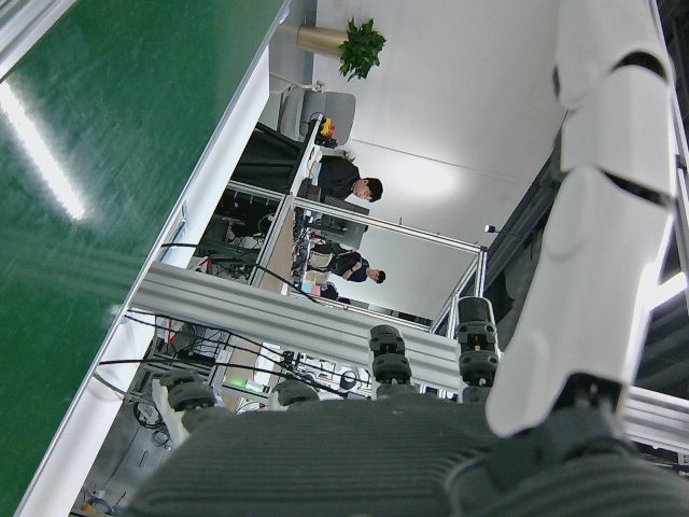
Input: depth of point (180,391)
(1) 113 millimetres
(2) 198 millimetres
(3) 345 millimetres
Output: (2) 198 millimetres
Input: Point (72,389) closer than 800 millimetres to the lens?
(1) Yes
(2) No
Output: (1) Yes
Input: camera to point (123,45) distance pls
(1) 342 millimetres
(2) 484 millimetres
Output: (1) 342 millimetres
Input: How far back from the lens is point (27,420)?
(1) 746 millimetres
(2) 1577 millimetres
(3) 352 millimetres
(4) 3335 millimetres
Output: (3) 352 millimetres
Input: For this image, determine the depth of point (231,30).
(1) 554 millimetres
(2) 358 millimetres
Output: (1) 554 millimetres
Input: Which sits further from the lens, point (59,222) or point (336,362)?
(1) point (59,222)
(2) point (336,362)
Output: (2) point (336,362)
